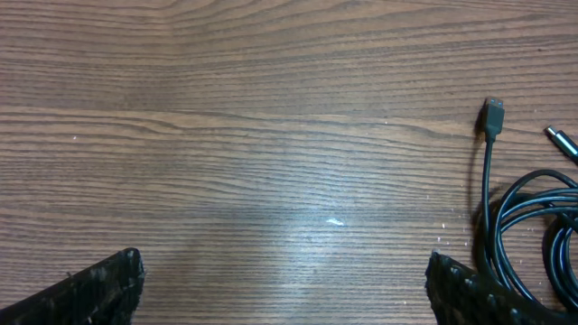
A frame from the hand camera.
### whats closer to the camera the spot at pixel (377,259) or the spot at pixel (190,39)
The spot at pixel (377,259)

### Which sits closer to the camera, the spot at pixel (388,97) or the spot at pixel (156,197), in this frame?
The spot at pixel (156,197)

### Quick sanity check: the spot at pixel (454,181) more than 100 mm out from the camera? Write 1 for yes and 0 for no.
1

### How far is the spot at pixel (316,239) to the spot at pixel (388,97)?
131 mm

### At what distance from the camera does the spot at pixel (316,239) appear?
202 mm

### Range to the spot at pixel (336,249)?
201 mm

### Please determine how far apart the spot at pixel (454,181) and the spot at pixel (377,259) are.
87 mm

